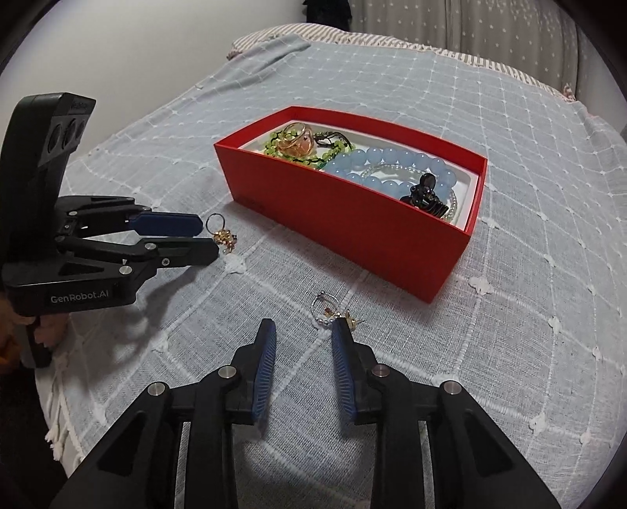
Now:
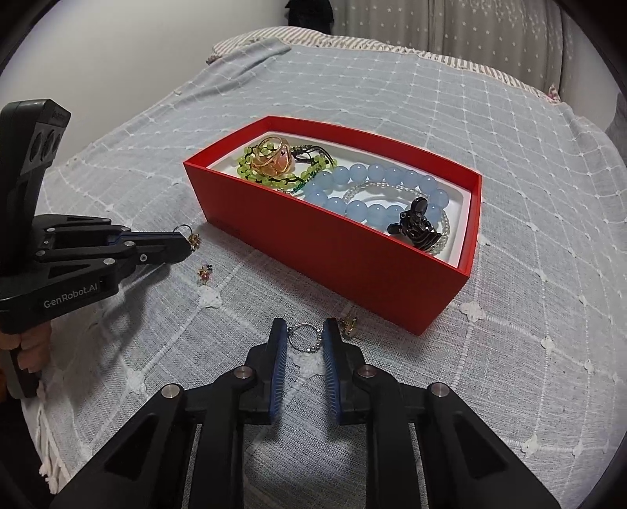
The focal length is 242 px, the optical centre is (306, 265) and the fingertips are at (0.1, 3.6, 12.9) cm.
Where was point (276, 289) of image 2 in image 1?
[297, 256]
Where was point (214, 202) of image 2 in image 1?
[241, 180]
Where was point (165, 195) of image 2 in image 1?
[192, 177]
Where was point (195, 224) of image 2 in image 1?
[222, 204]
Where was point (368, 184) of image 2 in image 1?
[383, 166]
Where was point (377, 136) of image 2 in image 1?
[392, 124]
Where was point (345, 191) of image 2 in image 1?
[362, 171]
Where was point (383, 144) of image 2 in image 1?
[397, 131]
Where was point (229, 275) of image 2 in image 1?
[253, 245]
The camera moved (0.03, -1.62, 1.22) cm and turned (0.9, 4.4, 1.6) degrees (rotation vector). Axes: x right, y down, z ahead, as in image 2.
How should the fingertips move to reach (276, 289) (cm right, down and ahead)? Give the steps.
Same point in image 1: (297, 256)
Lens distortion: small
With the camera's turn undone = (297, 256) rotated by (-0.9, -4.4, -1.6) degrees = (278, 260)
Shift in y = 260 - 289 = -29 px
Pixels from centre = 260 - 265 = -5 px
Depth = (focal length · move down - pixels from centre · move ahead) / shift = (242 · (-1.62) - (-5) · 1.22) / (-29) = (-392.04 - (-6.1)) / (-29) = -385.94 / (-29) = 13.3 cm
Right of the camera = (x - centre x) · depth / focal length = (276 - 306) · 13.3 / 242 = -1.6 cm
Down from the camera = (y - centre y) · depth / focal length = (289 - 265) · 13.3 / 242 = 1.3 cm
Offset = (right, down, depth) - fingertips = (-1.6, 1.3, 13.3) - (0.1, 3.6, 12.9) = (-1.7, -2.3, 0.4) cm
Is that point where the fingertips would close? no
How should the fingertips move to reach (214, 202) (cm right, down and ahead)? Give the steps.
Same point in image 1: (241, 180)
Lens distortion: too large to triangulate
Estimated depth ≈ 15.1 cm
Right of the camera ≈ -6.2 cm
Down from the camera ≈ -4.3 cm
Offset = (right, down, depth) - fingertips = (-6.2, -4.3, 15.1) - (0.1, 3.6, 12.9) = (-6.3, -7.9, 2.2) cm
Is that point where the fingertips would close? no
